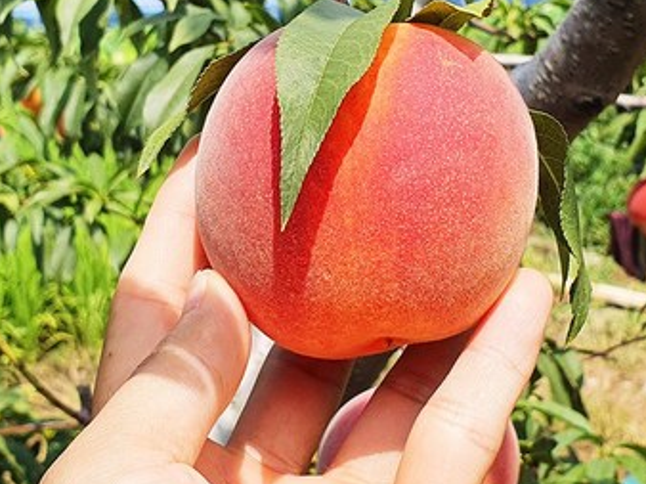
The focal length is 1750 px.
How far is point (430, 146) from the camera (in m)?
0.471
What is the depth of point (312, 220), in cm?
47.1
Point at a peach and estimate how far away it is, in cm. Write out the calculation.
Pixel: (375, 199)
Endpoints: (218, 268), (532, 127)
Span in the image = sqrt((532 - 218)^2 + (268 - 127)^2) = 344 px
True span ≈ 9.4 cm
Depth = focal length * true span / span in the image = 1750 * 9.4 / 344 = 47.8 cm
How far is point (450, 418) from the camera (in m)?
0.538
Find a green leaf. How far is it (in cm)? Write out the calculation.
Pixel: (322, 77)
Endpoints: (281, 226), (350, 8)
Span in the image = sqrt((350 - 281)^2 + (226 - 8)^2) = 229 px
True span ≈ 5.7 cm
Depth = focal length * true span / span in the image = 1750 * 5.7 / 229 = 43.6 cm
